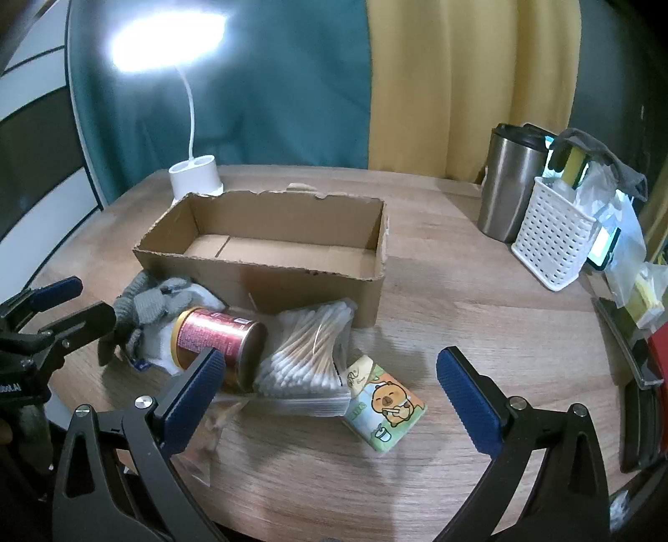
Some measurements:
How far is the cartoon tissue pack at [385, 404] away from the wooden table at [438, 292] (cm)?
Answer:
Roughly 14.7 centimetres
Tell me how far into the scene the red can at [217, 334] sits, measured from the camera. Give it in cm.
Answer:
Roughly 16.4 centimetres
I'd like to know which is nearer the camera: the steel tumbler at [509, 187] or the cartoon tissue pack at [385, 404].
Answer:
The cartoon tissue pack
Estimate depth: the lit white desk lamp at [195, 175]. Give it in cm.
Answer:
Roughly 38.7 centimetres
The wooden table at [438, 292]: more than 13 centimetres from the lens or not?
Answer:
Yes
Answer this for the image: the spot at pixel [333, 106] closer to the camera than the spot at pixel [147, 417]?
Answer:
No
